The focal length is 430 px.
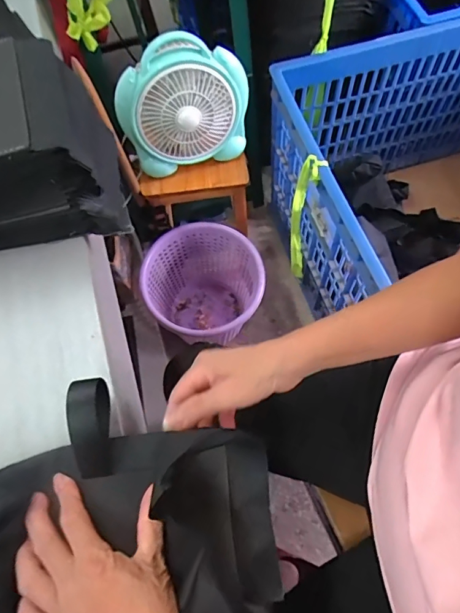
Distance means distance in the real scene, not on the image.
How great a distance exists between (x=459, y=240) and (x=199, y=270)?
733 mm

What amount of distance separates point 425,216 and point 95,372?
1.10 m

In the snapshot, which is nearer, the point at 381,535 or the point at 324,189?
the point at 381,535

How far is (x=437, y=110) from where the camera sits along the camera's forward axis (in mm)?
1161

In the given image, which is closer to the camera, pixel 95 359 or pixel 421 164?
pixel 95 359

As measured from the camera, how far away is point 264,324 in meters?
1.20

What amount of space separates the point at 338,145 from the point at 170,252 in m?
0.55

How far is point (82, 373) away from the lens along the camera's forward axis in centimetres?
42.6

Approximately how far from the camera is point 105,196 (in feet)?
1.55

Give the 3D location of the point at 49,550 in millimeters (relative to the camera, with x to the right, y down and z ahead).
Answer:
(-139, 188, 335)

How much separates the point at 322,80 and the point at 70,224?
29.69 inches

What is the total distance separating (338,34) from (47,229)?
3.050 ft

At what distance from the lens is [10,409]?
0.42 metres

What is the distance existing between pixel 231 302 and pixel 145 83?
64.1 centimetres

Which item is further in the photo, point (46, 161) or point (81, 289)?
point (81, 289)

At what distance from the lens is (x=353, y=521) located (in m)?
0.54

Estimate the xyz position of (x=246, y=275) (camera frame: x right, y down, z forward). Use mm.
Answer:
(42, -77, 1084)

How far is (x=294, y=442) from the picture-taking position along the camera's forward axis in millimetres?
510

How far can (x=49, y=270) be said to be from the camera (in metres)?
0.47

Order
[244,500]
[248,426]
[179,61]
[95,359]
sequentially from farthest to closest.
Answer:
[179,61] > [248,426] > [95,359] > [244,500]

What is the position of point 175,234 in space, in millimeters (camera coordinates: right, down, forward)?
(-127, -170, 1013)

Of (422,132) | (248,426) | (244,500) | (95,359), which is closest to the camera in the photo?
(244,500)

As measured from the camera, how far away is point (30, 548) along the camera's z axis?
1.115 ft
